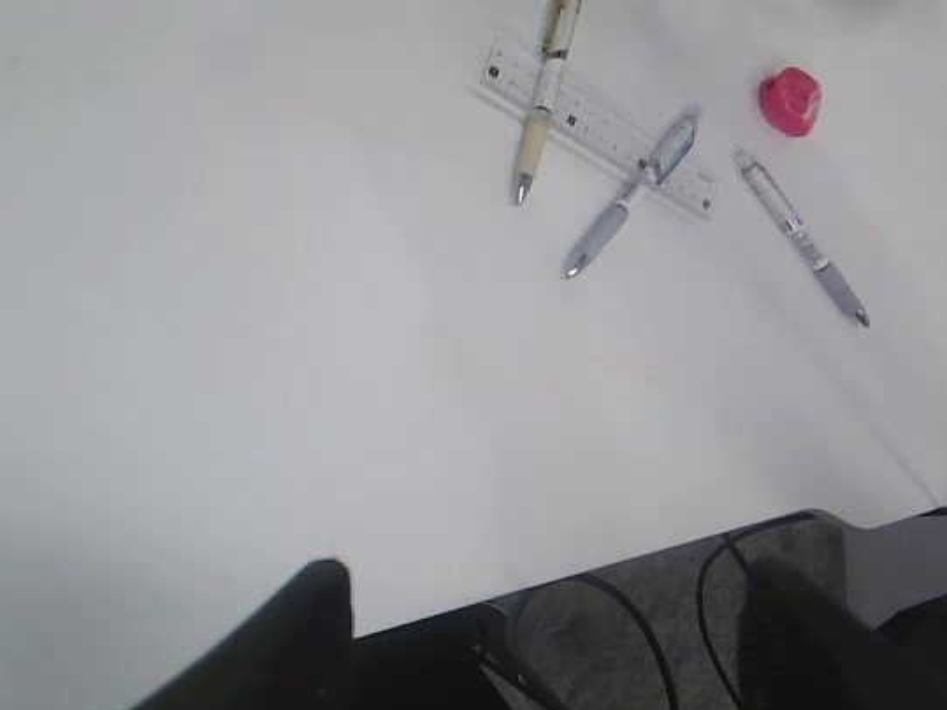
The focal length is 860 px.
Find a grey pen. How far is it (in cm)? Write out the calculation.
Location: (756, 174)
Opposite edges: (738, 149), (864, 326)
Size in pixels = sqrt((864 - 738)**2 + (326 - 149)**2) = 217 px
Actual size ~ 15.3 cm
Depth = focal length * actual size / size in pixels = 860 * 15.3 / 217 = 60.6 cm
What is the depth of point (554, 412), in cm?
46.8
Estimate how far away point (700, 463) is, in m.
0.520
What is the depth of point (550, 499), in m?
0.460
